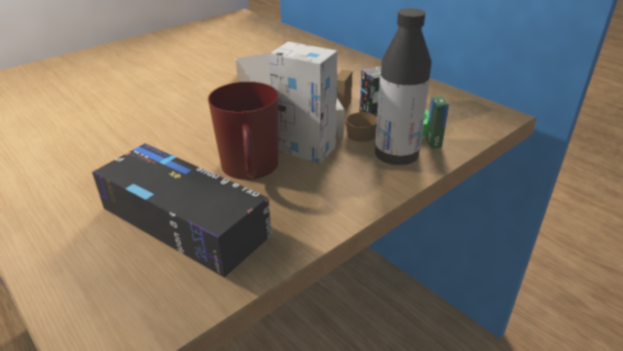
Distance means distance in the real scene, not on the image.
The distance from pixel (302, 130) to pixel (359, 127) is 87 millimeters.
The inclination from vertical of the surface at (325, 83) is 0 deg.
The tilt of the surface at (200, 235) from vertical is 1 deg.
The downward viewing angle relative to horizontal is 35 deg.
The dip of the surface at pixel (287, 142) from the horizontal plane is 90 deg.
